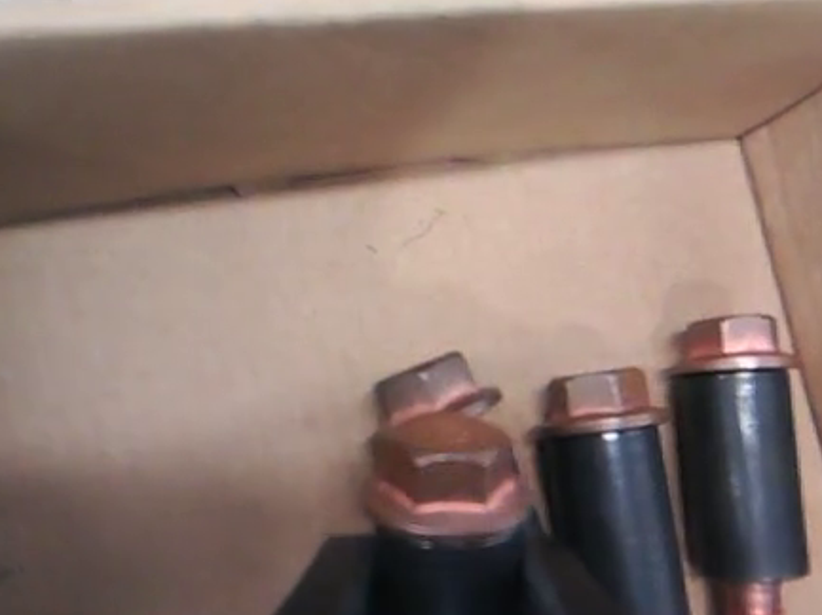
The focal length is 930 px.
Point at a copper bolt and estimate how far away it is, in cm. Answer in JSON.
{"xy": [439, 384], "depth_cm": 13.3}
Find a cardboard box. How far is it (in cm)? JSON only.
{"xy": [143, 232], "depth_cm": 12.9}
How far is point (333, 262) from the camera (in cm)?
13.8
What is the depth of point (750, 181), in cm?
16.6
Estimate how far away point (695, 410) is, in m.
0.14
